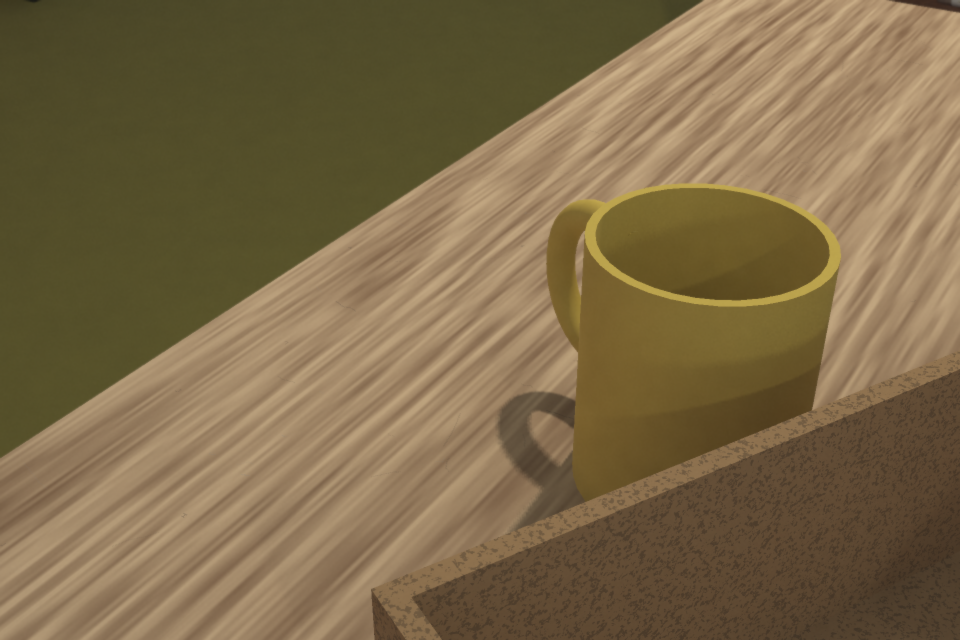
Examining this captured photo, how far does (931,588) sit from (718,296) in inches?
4.21

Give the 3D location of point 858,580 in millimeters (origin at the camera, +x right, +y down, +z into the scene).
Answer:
(102, 70, 320)

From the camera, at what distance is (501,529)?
35.5 centimetres

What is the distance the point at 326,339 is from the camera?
0.44 meters

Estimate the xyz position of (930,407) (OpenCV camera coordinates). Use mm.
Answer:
(112, 22, 296)

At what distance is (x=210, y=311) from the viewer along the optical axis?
1.66 metres

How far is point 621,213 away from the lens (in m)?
0.35

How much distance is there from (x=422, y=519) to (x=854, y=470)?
0.427ft

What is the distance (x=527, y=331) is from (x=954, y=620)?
7.21 inches

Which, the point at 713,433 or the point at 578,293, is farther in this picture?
the point at 578,293

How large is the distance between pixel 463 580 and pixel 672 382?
0.10 m

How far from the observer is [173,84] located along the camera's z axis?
2.36 metres

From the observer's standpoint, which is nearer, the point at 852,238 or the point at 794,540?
the point at 794,540

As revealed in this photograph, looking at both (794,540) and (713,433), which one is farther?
(713,433)

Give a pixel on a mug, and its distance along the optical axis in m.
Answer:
(680, 348), 0.312 m

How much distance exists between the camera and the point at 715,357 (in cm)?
31.2

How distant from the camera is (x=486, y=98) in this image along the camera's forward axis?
2303 mm

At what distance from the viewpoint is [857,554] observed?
0.31 meters
